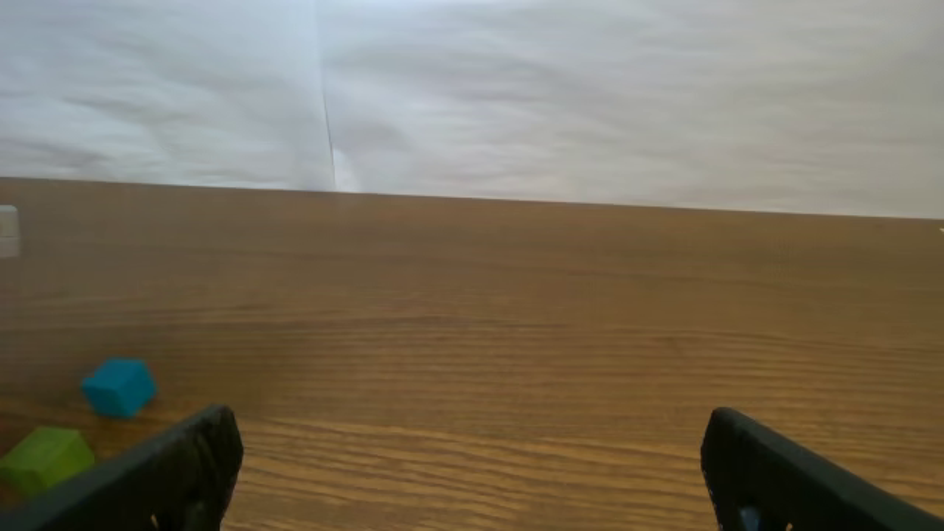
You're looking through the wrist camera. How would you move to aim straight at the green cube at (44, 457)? 9.1 inches left and 5.4 inches down
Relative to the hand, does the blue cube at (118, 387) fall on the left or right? left
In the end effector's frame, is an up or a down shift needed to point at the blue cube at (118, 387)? down
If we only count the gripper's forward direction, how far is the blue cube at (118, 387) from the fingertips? around 6.2 inches
